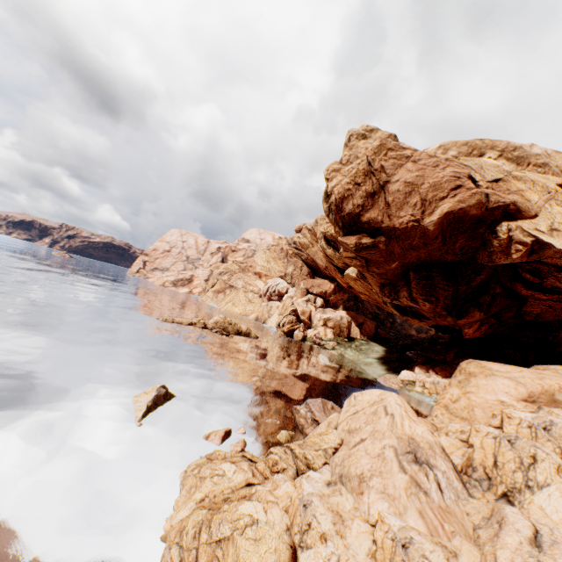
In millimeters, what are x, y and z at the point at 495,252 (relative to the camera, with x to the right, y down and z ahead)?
(25477, -3386, 33344)

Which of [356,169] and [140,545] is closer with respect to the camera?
[140,545]

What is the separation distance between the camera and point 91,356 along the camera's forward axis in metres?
21.4

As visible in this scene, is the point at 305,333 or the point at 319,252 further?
the point at 319,252

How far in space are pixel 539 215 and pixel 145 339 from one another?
46535mm

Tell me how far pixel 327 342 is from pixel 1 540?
58.7m

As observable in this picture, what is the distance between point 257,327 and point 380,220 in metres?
38.5

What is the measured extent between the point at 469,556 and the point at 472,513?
1254 mm

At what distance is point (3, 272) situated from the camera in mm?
44844

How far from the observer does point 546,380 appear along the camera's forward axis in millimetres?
9602

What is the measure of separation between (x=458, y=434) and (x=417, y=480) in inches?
140

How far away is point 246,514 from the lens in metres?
7.45

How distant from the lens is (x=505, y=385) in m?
9.88

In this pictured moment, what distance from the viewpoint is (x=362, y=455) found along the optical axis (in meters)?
7.98

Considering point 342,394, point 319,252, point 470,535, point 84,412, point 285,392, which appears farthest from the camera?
point 319,252

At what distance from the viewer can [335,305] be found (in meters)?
78.8

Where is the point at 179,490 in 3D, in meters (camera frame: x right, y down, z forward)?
(-3.90, 8.05, 10.80)

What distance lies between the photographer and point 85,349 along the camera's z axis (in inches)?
884

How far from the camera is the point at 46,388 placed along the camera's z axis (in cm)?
1530

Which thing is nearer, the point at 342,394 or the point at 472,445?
the point at 472,445

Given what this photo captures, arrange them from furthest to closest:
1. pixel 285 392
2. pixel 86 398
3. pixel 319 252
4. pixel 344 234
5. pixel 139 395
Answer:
pixel 319 252, pixel 344 234, pixel 285 392, pixel 139 395, pixel 86 398

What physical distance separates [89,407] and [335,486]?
43.9ft

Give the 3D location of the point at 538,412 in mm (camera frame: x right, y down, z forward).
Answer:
(8470, 4314, 9234)
